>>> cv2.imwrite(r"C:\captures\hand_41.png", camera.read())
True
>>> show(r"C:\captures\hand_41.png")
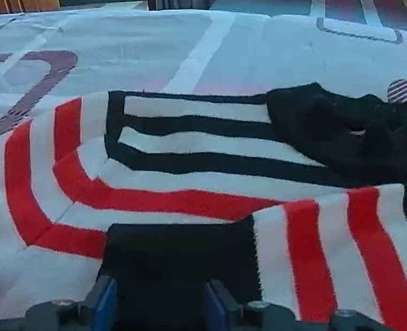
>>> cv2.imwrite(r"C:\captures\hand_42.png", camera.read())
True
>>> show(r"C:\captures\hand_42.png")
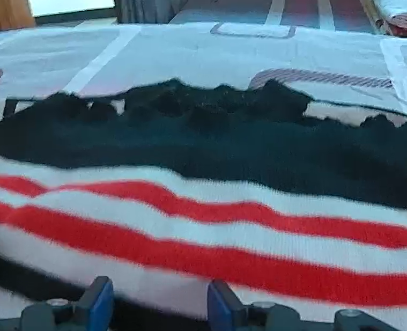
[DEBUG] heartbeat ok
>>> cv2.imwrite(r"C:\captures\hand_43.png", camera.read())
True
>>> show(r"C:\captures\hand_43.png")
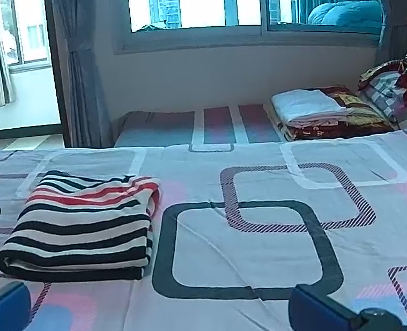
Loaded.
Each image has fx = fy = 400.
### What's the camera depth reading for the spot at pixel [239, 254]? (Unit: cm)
52.9 cm.

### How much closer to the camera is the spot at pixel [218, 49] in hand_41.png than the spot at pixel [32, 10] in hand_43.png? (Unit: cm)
327.0 cm.

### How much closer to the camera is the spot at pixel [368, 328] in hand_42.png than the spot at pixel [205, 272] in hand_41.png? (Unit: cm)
10.1 cm.

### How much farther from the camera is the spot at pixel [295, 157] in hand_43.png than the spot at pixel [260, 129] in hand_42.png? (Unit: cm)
55.3 cm.

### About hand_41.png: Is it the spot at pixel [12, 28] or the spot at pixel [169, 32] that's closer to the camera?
The spot at pixel [169, 32].

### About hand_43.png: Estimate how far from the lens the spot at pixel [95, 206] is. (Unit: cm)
63.0 cm.

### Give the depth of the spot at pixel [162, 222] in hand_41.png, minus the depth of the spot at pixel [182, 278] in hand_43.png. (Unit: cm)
-26.5 cm.

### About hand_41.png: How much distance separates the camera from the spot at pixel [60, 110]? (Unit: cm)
29.1 cm.

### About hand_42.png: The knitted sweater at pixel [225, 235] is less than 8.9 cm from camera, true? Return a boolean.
False

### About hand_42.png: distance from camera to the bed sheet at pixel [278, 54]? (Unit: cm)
42.4 cm.

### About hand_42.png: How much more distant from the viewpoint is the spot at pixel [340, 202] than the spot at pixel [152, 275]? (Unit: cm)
3.7 cm.

